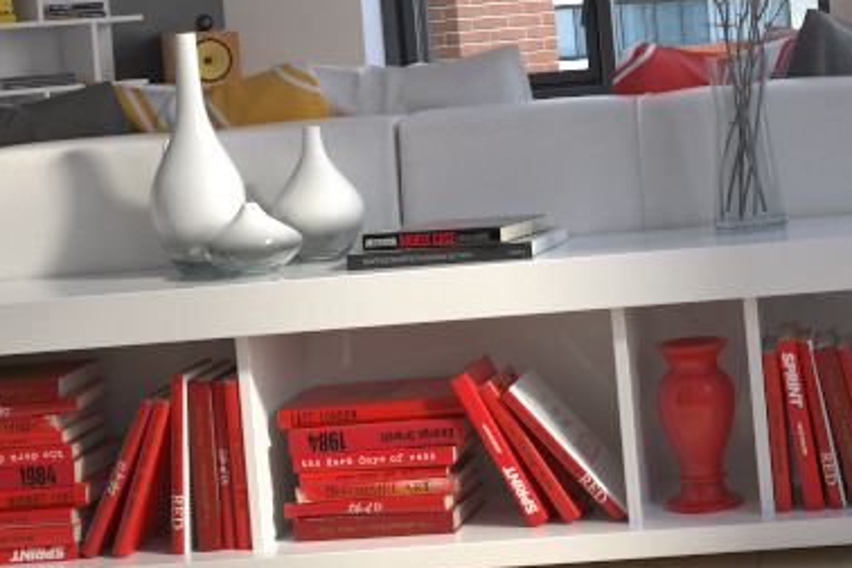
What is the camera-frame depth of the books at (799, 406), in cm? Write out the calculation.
Edges: (783, 324), (814, 511)
Actual size across the line of sight ≈ 29.8 cm
Apparent size = √((814 − 783)² + (511 − 324)²) = 190 px
Focal length ≈ 2000 px
Depth = focal length × actual size ÷ apparent size = 2000 × 29.8 ÷ 190 = 313.7 cm
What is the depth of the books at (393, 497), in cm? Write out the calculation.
Edges: (283, 510), (477, 486)
Actual size across the line of sight ≈ 31.5 cm
Apparent size = √((477 − 283)² + (510 − 486)²) = 195 px
Depth = focal length × actual size ÷ apparent size = 2000 × 31.5 ÷ 195 = 323.1 cm
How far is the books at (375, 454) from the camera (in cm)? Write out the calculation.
Edges: (291, 458), (480, 443)
Actual size across the line of sight ≈ 30.7 cm
Apparent size = √((480 − 291)² + (458 − 443)²) = 190 px
Depth = focal length × actual size ÷ apparent size = 2000 × 30.7 ÷ 190 = 323.2 cm
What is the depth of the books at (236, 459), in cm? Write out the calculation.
Edges: (230, 371), (242, 549)
Actual size across the line of sight ≈ 28.7 cm
Apparent size = √((242 − 230)² + (549 − 371)²) = 178 px
Depth = focal length × actual size ÷ apparent size = 2000 × 28.7 ÷ 178 = 322.5 cm
